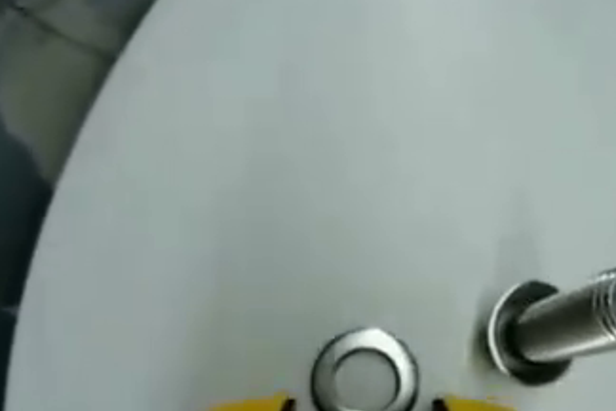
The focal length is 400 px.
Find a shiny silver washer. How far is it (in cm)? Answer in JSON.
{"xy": [379, 341], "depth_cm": 13.2}
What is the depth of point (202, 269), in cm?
14.2
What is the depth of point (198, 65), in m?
0.180
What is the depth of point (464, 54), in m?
0.183
